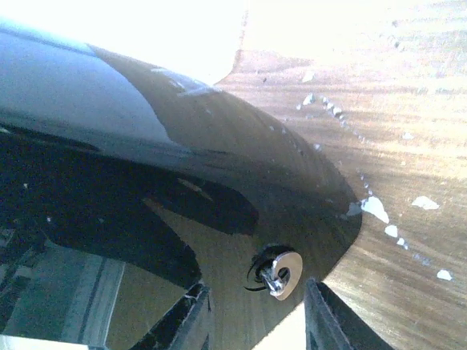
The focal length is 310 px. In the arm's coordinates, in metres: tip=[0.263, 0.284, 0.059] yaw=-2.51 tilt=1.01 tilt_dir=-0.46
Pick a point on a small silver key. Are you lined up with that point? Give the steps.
Small silver key: pixel (276, 272)
Spot straight below the gripper: (285, 303)
Offset right in the picture ≈ 0.001 m
Offset up in the picture ≈ 0.009 m
Picture right, in the arm's axes = (cos(yaw), sin(yaw)) = (cos(-2.51), sin(-2.51)) = (-0.807, -0.590)
Picture up, in the arm's axes = (-sin(yaw), cos(yaw)) = (0.590, -0.807)
Move = offset right · picture right + offset up · picture up = 0.001 · (-0.807, -0.590) + 0.009 · (0.590, -0.807) = (0.005, -0.008) m
Target = tip + move = (0.263, 0.284) + (0.005, -0.008) = (0.268, 0.276) m
Length of the move = √(0.005² + (-0.008)²) = 0.009 m
Lined up (within 0.02 m)? 0.009 < 0.02, so yes
